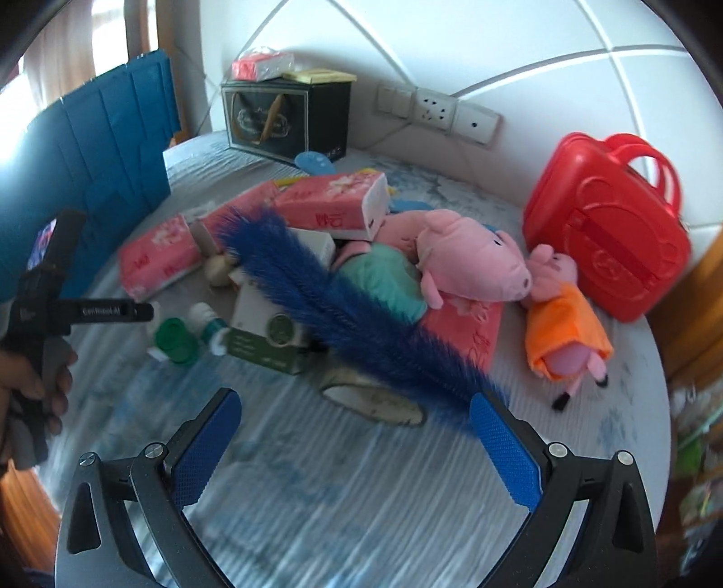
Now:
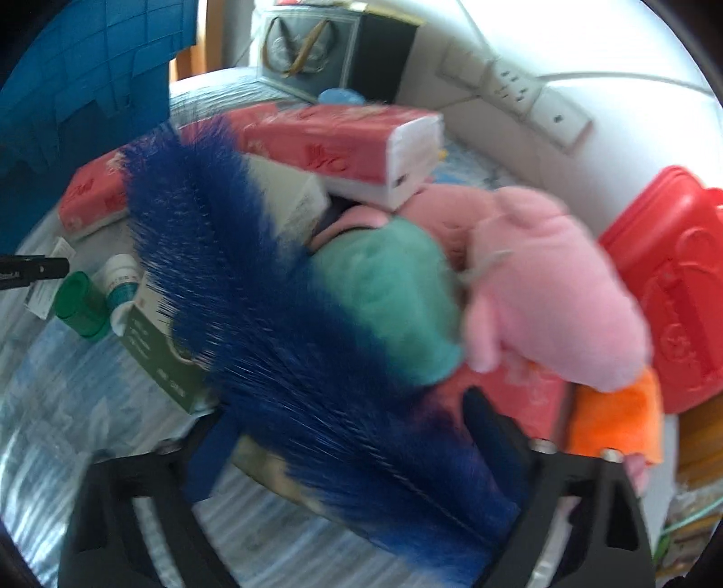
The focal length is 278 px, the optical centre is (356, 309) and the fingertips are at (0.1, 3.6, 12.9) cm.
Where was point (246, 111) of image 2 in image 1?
[256, 191]
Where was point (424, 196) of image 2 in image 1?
[386, 226]
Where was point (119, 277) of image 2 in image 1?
[207, 316]
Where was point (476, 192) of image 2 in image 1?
[417, 214]
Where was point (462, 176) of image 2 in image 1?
[411, 193]
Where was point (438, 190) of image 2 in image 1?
[393, 220]
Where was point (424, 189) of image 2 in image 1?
[386, 221]
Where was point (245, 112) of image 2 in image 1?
[255, 191]
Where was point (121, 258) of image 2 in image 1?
[202, 305]
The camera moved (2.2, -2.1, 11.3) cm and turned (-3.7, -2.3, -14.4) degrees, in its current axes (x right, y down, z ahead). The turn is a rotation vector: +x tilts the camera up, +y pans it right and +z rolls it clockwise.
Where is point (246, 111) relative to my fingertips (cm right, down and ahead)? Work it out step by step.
Match in image 1: (256, 191)
Lens distortion: too large to triangulate
Depth ~ 15.5 cm
Right of the camera ~ -8.1 cm
Down from the camera ~ -14.5 cm
From the fingertips = (right, down, depth) - fingertips = (-8.1, -14.5, 15.5) - (0.1, 3.6, 12.9) = (-8.2, -18.1, 2.6) cm
Would the fingertips close on that exact spot? no
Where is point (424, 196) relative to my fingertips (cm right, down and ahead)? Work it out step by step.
Match in image 1: (386, 226)
Lens distortion: too large to triangulate
Depth ~ 13.5 cm
Right of the camera ~ 3.6 cm
Down from the camera ~ -5.9 cm
From the fingertips = (right, down, depth) - fingertips = (3.6, -5.9, 13.5) - (0.1, 3.6, 12.9) = (3.5, -9.5, 0.6) cm
Would the fingertips close on that exact spot? no
